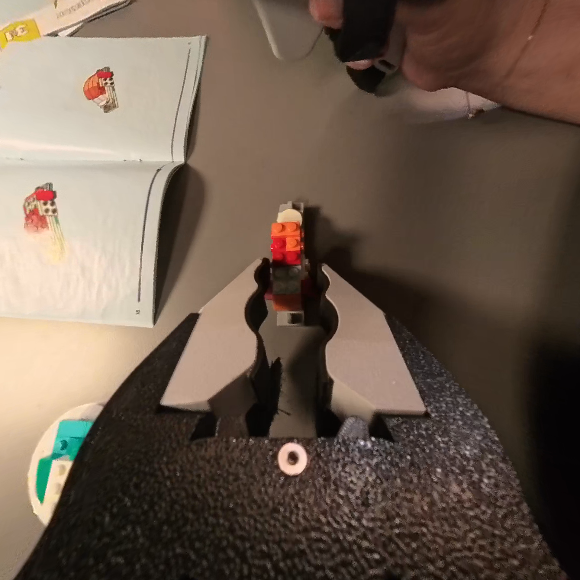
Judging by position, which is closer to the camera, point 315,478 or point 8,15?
point 315,478

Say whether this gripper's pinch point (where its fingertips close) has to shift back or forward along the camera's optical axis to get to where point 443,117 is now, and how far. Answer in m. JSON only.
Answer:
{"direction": "forward", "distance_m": 0.028}

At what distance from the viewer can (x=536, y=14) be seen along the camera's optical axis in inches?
4.89

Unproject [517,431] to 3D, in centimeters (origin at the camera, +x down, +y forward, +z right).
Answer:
(7.6, 13.1, 12.3)

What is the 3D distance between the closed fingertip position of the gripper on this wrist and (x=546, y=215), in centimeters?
17.0

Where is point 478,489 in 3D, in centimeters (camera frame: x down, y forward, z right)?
(4.0, 4.9, 3.8)

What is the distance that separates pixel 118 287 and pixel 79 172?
0.291 feet

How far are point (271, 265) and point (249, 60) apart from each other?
0.620 ft

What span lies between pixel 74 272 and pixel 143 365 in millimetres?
126

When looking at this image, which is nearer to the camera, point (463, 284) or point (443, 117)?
point (463, 284)

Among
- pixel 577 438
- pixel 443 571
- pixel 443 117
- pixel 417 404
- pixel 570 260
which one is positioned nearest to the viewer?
pixel 443 571

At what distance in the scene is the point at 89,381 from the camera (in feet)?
0.482

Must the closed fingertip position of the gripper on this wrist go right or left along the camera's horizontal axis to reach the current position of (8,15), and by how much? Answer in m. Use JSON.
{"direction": "left", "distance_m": 0.258}

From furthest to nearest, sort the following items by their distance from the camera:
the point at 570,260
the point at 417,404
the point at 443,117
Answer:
the point at 443,117 > the point at 570,260 > the point at 417,404

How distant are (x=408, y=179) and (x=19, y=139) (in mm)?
288

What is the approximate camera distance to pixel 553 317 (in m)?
0.144

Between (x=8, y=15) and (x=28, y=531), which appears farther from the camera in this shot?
(x=8, y=15)

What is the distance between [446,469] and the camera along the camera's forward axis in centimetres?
5.2

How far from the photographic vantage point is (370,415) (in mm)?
63

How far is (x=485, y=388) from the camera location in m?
0.137

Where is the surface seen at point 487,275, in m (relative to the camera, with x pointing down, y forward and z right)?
(-0.009, 0.152, 0.123)

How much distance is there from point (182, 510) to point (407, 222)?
175 millimetres

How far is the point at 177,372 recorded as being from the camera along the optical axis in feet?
0.235

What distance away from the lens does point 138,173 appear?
0.165m

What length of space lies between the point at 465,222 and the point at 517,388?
10.4 centimetres

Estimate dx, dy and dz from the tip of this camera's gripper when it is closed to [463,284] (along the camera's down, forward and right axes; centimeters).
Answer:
(1.2, -0.1, 10.8)

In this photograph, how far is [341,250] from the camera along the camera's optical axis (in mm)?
160
